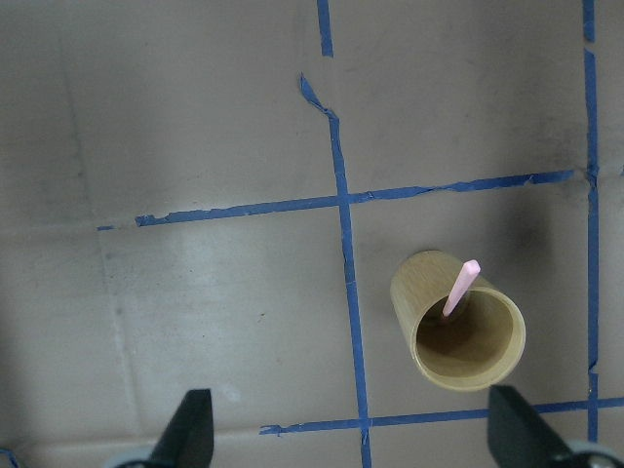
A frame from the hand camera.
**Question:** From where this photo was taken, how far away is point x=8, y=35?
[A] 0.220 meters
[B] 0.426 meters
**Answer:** B

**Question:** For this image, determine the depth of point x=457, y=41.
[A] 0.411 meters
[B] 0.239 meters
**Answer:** A

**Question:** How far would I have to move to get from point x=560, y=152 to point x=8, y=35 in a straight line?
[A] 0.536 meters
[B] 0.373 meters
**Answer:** A

